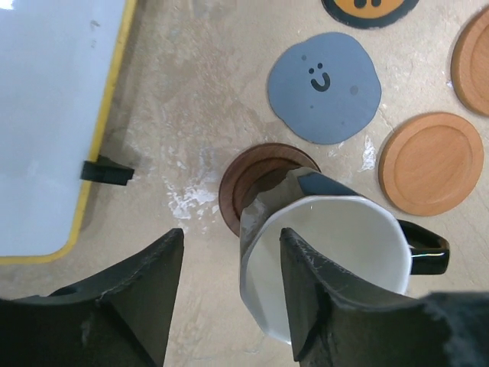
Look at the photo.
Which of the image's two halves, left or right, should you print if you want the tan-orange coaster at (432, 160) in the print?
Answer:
right
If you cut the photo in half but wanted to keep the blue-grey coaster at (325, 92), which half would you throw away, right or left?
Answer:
left
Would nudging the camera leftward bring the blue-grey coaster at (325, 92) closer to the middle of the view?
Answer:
no
